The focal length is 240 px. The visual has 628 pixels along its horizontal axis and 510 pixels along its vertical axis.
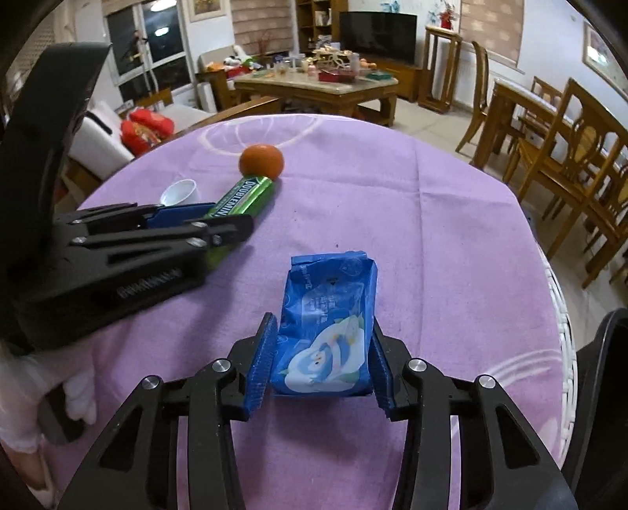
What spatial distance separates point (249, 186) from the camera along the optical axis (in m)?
0.167

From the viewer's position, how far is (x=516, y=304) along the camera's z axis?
113mm

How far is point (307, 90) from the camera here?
136.7 centimetres

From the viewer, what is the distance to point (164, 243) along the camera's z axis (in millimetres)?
81

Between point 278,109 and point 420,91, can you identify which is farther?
point 420,91

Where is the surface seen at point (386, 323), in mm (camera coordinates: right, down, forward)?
(37, 31, 121)

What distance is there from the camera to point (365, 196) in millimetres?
178

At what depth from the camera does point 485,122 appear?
1168mm

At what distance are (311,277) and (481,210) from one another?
149 millimetres

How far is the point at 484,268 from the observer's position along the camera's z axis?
0.132 meters

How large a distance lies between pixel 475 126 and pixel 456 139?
0.413 meters

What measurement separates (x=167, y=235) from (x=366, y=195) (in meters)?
0.142

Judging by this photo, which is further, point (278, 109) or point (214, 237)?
point (278, 109)

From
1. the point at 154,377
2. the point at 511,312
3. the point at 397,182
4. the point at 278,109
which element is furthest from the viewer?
the point at 278,109

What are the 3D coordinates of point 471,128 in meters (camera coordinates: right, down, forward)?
(1.245, -1.067, 1.428)

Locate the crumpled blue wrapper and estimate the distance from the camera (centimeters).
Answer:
(328,326), 10.2 centimeters

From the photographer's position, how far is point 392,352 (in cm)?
8.4

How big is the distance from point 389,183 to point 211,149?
0.674ft
